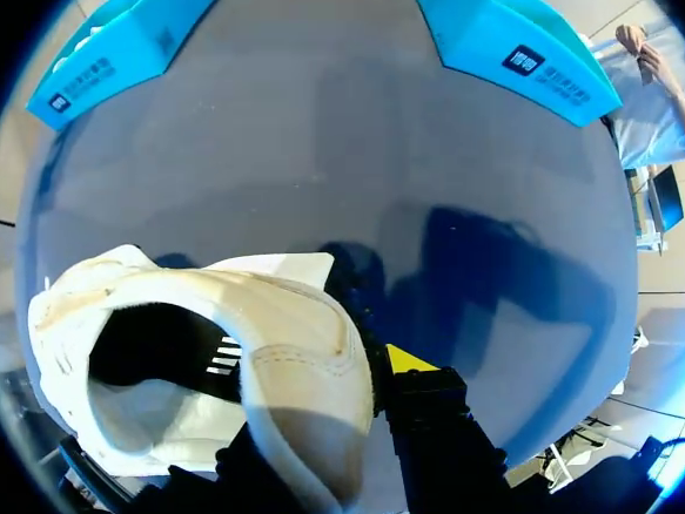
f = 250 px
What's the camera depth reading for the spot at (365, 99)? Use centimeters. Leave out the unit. 23.5
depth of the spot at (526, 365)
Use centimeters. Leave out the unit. 23.4
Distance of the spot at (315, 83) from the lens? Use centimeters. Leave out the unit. 23.1
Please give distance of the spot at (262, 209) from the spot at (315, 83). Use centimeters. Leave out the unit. 15.9
